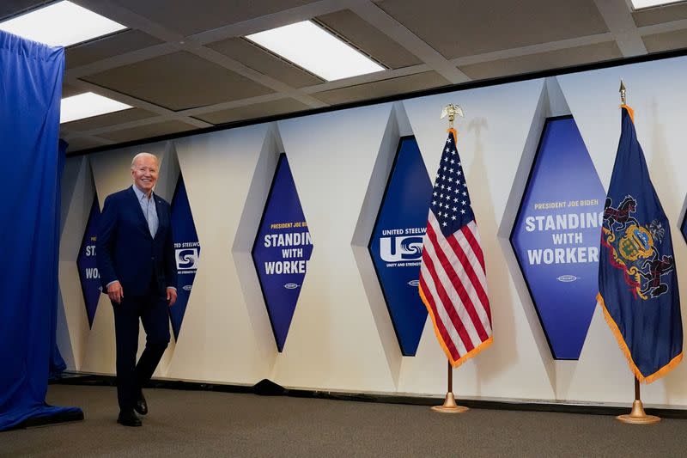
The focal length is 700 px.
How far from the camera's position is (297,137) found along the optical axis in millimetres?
7074

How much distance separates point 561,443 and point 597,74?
10.3 ft

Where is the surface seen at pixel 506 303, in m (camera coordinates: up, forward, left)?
(-0.62, 5.86, -1.36)

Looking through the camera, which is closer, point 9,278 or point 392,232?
point 9,278

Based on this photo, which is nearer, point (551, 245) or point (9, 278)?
point (9, 278)

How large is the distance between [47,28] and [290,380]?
3756mm

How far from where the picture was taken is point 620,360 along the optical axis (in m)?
5.34

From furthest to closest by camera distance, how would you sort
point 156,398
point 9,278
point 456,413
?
point 156,398 > point 456,413 > point 9,278

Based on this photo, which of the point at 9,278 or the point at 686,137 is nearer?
the point at 9,278

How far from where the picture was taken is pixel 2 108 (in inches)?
168

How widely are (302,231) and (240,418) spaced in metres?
2.62

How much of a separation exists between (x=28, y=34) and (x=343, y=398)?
381 cm

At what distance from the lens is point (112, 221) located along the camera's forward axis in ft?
14.4

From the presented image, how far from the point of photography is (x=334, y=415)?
5141 mm

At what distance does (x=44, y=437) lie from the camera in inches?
155

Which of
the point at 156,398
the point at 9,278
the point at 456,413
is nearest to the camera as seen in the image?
the point at 9,278

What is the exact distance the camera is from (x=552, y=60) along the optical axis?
217 inches

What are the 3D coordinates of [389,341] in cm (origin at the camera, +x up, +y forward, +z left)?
(-103, 643, -42)

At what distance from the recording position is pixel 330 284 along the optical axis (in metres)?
6.73

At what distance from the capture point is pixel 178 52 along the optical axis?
533 centimetres

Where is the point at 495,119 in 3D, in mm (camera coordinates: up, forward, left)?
(944, 6039, -1309)

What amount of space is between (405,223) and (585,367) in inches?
80.9

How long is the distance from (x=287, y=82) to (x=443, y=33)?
1.62 m
